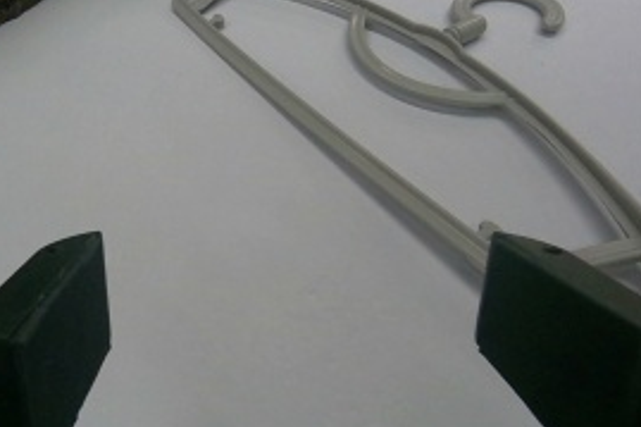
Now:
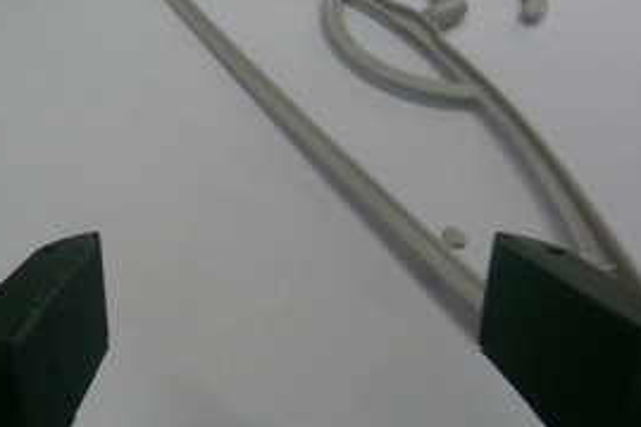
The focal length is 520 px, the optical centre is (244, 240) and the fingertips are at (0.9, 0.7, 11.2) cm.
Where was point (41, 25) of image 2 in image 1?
[89, 66]
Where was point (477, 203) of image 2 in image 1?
[511, 199]
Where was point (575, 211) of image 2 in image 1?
[611, 201]
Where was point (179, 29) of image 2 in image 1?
[214, 62]
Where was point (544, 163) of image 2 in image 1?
[575, 159]
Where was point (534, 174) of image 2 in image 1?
[566, 170]
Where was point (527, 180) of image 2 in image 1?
[559, 175]
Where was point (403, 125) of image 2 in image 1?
[432, 132]
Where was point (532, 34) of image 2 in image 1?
[553, 44]
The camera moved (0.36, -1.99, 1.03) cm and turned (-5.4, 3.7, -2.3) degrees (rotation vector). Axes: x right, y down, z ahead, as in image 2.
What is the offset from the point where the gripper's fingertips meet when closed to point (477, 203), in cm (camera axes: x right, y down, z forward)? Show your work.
Match in image 1: (511, 199)
Lens distortion: small
With the camera's turn undone = (511, 199) rotated by (5.4, -3.7, 2.3) degrees = (475, 161)
Shift in y = 161 - 203 = -42 px
Pixels from centre = 161 - 240 = -79 px
Depth = (focal length * move down - pixels from centre * move ahead) / shift = (520 * (-1.99) - (-79) * 1.03) / (-42) = (-1034.8 - (-81.37)) / (-42) = -953.43 / (-42) = 22.7 cm
Right of the camera = (x - centre x) * depth / focal length = (477 - 244) * 22.7 / 520 = 10.2 cm
Down from the camera = (y - centre y) * depth / focal length = (203 - 240) * 22.7 / 520 = -1.6 cm
From the fingertips = (right, down, depth) - fingertips = (10.2, -1.6, 22.7) - (0.9, 0.7, 11.2) = (9.3, -2.3, 11.5) cm
Would closing now pinch that exact spot? no
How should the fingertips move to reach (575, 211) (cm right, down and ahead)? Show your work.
Match in image 1: (611, 201)
Lens distortion: small
With the camera's turn undone = (611, 201) rotated by (5.4, -3.7, 2.3) degrees = (568, 168)
Shift in y = 168 - 211 = -43 px
Pixels from centre = 168 - 240 = -72 px
Depth = (focal length * move down - pixels from centre * move ahead) / shift = (520 * (-1.99) - (-72) * 1.03) / (-43) = (-1034.8 - (-74.16)) / (-43) = -960.64 / (-43) = 22.3 cm
Right of the camera ~ 14.4 cm
Down from the camera ~ -1.3 cm
From the fingertips = (right, down, depth) - fingertips = (14.4, -1.3, 22.3) - (0.9, 0.7, 11.2) = (13.5, -2.0, 11.1) cm
Would closing now pinch that exact spot? no
